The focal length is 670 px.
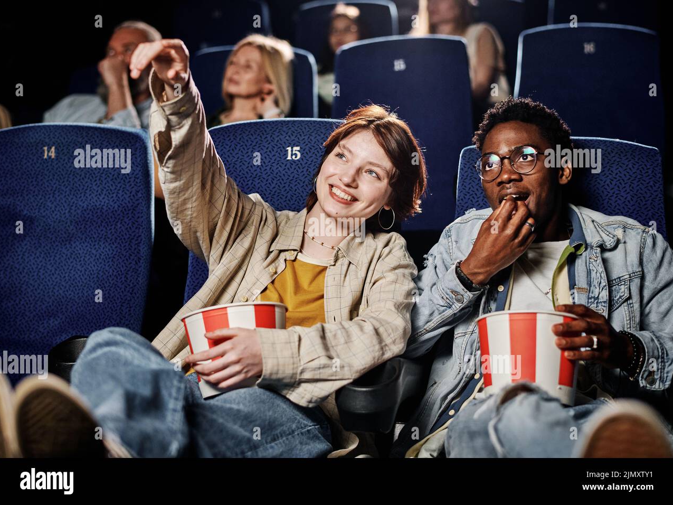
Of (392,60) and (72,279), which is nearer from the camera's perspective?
(72,279)

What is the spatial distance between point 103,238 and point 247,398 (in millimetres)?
627

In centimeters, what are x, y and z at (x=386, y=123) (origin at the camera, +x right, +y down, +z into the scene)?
(11, -28, 146)

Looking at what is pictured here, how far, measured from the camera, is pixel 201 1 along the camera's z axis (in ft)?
9.87

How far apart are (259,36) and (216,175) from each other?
119 cm

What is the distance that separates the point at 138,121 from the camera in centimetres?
229

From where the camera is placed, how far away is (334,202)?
1.40 metres

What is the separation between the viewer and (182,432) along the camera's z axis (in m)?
0.98

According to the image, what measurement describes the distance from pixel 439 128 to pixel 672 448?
1044 millimetres

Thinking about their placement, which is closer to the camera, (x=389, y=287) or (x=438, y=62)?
(x=389, y=287)

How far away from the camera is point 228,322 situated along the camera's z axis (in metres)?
1.11

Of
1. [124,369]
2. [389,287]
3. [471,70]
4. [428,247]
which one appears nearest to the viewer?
[124,369]

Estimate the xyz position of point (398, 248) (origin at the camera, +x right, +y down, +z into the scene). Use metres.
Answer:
(0.13, -0.01, 1.42)

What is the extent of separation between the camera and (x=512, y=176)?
1408 mm

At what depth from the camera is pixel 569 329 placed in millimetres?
1085

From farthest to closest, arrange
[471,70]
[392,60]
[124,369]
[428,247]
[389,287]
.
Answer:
[471,70]
[392,60]
[428,247]
[389,287]
[124,369]

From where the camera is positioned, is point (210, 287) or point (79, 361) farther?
point (210, 287)

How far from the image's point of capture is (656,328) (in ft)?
4.35

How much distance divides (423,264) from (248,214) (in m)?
0.41

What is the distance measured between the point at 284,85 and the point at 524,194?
44.5 inches

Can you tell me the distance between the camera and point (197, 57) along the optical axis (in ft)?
8.13

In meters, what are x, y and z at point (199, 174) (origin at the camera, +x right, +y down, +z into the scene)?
(-0.27, -0.15, 1.31)

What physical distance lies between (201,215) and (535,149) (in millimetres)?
715
